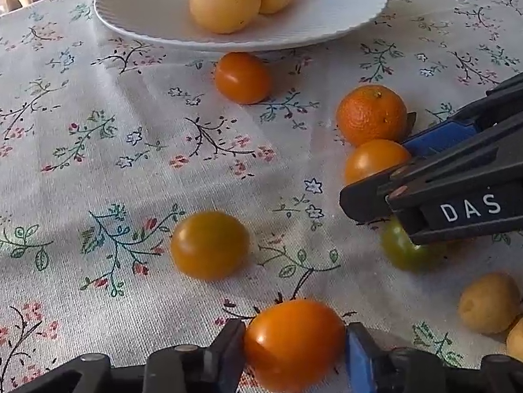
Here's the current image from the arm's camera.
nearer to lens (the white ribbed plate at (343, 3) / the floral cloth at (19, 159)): floral cloth
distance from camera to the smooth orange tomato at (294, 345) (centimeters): 13
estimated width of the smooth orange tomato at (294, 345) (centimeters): 3
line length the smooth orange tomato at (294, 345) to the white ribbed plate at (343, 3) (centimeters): 26
